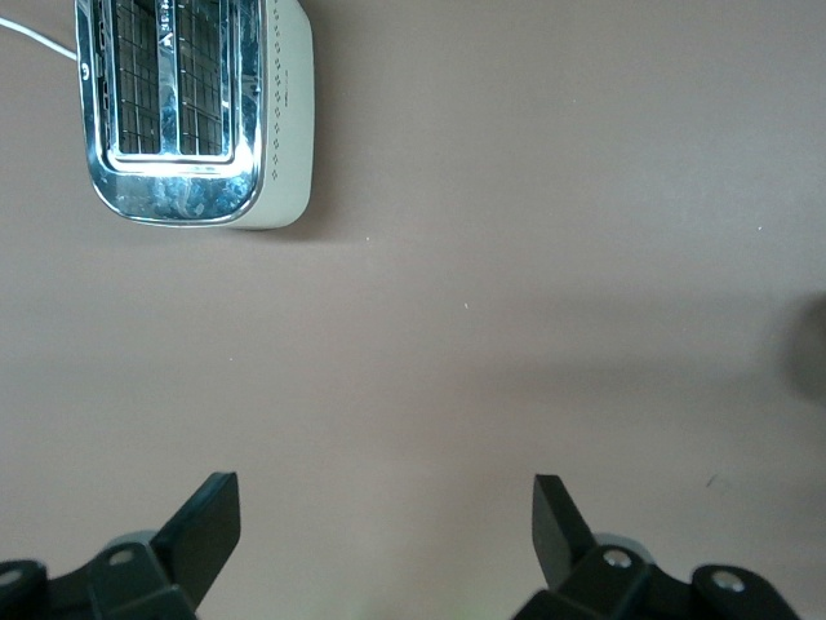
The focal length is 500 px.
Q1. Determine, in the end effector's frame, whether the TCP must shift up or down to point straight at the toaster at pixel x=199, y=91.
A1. up

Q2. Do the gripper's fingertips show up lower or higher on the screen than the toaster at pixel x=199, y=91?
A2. lower

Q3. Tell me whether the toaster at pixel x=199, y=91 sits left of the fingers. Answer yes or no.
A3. yes

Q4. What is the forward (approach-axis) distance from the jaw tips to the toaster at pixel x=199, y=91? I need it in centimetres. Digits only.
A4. 29.9

